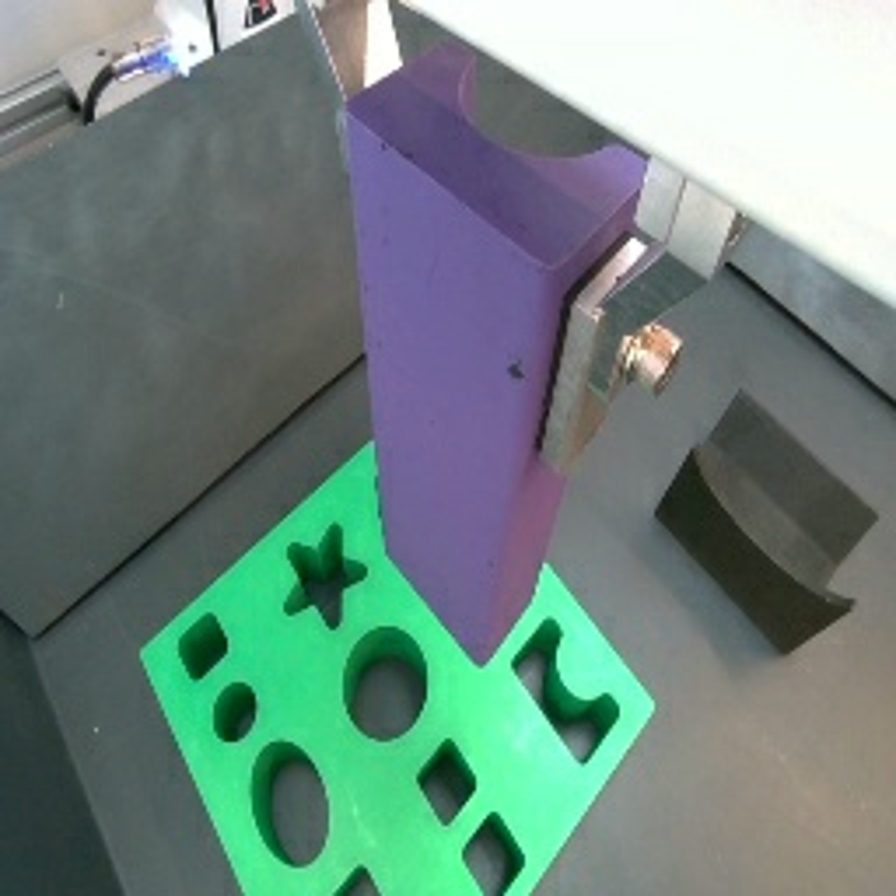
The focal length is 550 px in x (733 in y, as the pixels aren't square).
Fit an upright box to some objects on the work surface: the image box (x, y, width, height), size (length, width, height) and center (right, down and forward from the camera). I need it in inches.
black curved block: [658, 392, 217, 259]; [4.6, 4.4, 2.5]; [9.5, 1.3, 16.1] in

